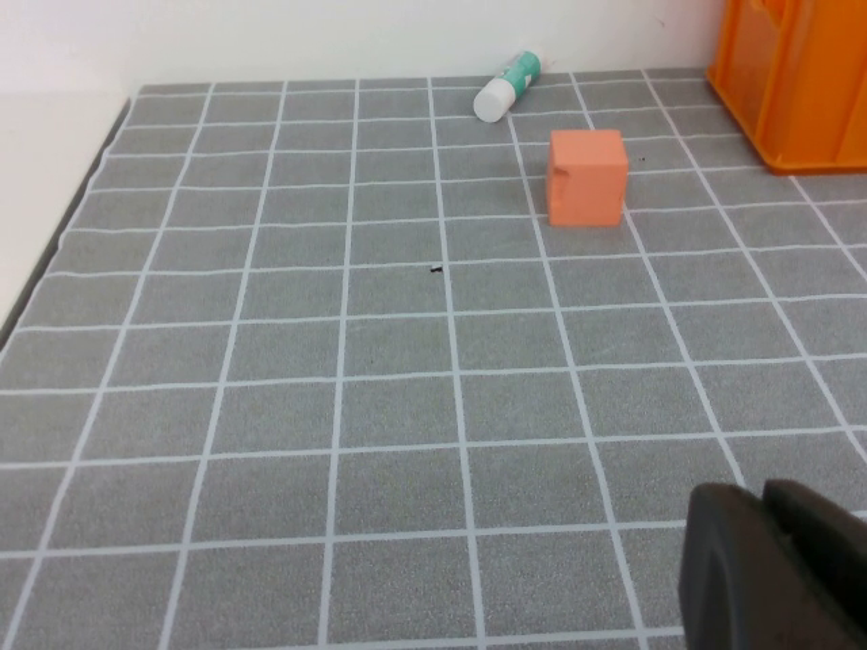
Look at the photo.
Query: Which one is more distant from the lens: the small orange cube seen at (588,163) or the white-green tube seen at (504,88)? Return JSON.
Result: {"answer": "white-green tube"}
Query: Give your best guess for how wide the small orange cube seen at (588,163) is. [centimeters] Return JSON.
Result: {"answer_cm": 3.9}
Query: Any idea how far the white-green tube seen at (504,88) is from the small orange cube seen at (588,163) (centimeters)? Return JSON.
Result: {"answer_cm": 14.4}
